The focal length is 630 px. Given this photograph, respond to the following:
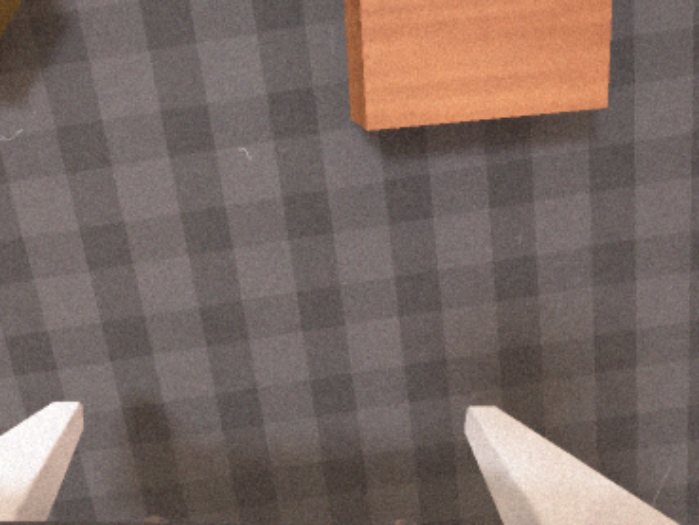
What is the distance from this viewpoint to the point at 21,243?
146mm

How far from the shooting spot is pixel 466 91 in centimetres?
13.1

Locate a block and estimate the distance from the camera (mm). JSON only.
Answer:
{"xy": [480, 16], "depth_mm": 126}

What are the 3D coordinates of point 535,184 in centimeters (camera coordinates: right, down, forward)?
(4.5, -2.0, 16.2)

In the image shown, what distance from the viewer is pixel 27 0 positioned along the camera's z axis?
0.419 feet

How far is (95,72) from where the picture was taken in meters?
0.136

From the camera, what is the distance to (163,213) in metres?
0.149

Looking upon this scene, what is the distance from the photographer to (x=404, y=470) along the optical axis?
18.5 centimetres

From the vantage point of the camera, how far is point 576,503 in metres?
0.115

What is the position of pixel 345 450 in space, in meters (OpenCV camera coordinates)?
(-0.002, 0.051, 0.180)

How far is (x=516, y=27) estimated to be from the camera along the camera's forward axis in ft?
0.419
